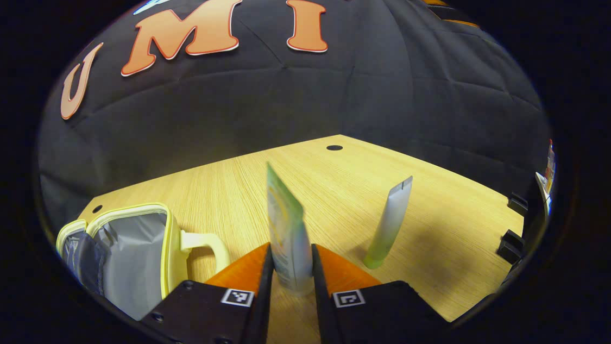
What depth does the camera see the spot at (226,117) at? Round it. The spot at (226,117) sits about 48 cm away.
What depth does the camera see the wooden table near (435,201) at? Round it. The wooden table near (435,201) sits about 27 cm away.
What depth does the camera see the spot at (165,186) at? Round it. The spot at (165,186) sits about 39 cm away.
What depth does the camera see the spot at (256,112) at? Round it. The spot at (256,112) sits about 52 cm away.
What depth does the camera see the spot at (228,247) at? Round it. The spot at (228,247) sits about 22 cm away.
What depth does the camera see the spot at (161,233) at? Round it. The spot at (161,233) sits about 19 cm away.
